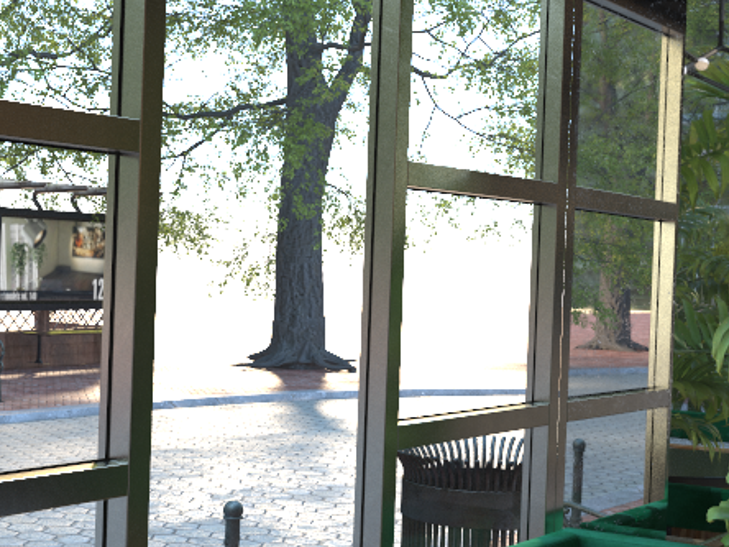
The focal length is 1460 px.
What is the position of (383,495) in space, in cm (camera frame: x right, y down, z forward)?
(5, 58, 380)

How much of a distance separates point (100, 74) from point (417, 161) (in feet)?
4.07

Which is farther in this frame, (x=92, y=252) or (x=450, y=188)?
(x=450, y=188)

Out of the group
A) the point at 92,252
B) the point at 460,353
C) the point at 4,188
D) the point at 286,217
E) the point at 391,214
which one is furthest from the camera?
the point at 460,353

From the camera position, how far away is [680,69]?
4443 mm

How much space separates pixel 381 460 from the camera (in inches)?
149

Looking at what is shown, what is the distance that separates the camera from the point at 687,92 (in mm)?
4462

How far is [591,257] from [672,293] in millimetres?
294

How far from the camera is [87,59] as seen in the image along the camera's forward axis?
2.93m

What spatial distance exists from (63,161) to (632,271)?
2.18 meters

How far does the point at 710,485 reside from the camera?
4.76m

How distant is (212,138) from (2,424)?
0.84 meters

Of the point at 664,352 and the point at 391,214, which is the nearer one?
the point at 391,214

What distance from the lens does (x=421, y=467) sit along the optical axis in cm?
407

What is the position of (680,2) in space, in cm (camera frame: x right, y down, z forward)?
(97, -83, 445)

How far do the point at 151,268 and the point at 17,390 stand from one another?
1.28 feet

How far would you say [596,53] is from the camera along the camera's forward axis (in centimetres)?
460

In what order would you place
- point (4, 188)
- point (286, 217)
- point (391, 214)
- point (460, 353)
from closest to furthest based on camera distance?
point (4, 188) < point (286, 217) < point (391, 214) < point (460, 353)

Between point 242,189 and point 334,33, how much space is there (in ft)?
1.76

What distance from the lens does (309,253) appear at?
3.59m

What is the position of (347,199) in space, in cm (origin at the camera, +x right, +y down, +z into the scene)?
(-4, -19, 372)

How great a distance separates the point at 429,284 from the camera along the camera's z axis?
4070 millimetres

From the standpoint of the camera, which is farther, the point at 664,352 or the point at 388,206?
the point at 664,352
